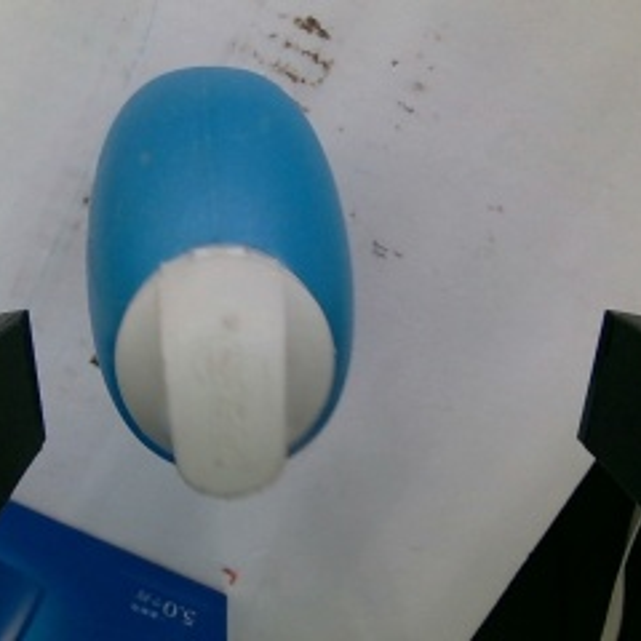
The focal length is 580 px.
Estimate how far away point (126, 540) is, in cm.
30.5
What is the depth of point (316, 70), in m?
0.259
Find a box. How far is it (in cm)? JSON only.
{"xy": [94, 602], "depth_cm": 26.4}
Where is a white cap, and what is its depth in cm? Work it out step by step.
Pixel: (228, 383)
Edges: (147, 431), (310, 297)
Apparent size = √((310 − 147)² + (431 − 297)²) = 211 px
True size ≈ 3.6 cm
Distance = focal length × true size / apparent size = 580 × 3.6 / 211 = 9.9 cm
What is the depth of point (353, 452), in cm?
30.3
